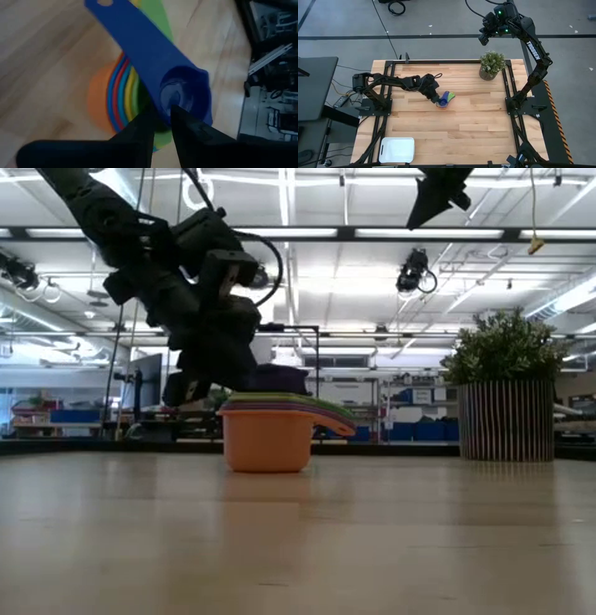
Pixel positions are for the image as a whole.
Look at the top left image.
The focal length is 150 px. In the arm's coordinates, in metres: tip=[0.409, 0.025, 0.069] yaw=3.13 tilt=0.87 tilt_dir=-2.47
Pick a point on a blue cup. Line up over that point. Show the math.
Blue cup: pixel (184, 93)
Where the gripper would land: (113, 110)
Offset right in the picture ≈ 0.018 m
Offset up in the picture ≈ 0.013 m
Picture right, in the arm's axes = (cos(yaw), sin(yaw)) = (cos(3.13), sin(3.13)) = (-1.000, 0.012)
Picture up, in the arm's axes = (-sin(yaw), cos(yaw)) = (-0.012, -1.000)
Move = offset right × picture right + offset up × picture up = 0.018 × (-1.000, 0.012) + 0.013 × (-0.012, -1.000) = (-0.018, -0.013) m
Goal = tip + move = (0.409, 0.025) + (-0.018, -0.013) = (0.391, 0.012) m
Distance to move = √((-0.018)² + (-0.013)²) = 0.022 m
Lined up to begin with (within 0.02 m)? 0.022 ≥ 0.02, so no
